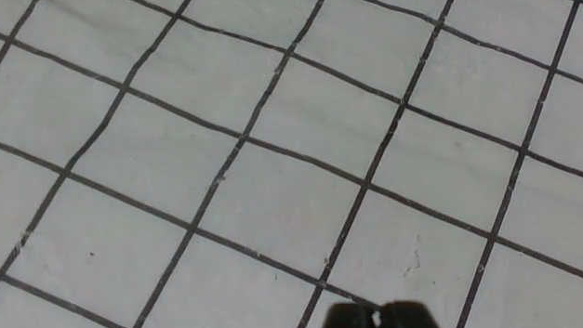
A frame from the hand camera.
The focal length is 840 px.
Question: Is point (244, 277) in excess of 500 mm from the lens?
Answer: nope

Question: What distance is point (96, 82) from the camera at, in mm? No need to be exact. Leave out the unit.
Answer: 317

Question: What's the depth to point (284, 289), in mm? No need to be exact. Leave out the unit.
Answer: 282

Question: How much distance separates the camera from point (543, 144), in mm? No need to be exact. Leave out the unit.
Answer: 310

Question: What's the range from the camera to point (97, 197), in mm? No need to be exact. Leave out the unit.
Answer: 295

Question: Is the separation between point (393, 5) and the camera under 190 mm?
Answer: nope

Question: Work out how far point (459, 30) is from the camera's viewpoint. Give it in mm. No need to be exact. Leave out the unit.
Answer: 334

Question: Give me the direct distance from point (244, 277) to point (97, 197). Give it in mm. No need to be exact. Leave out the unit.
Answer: 58

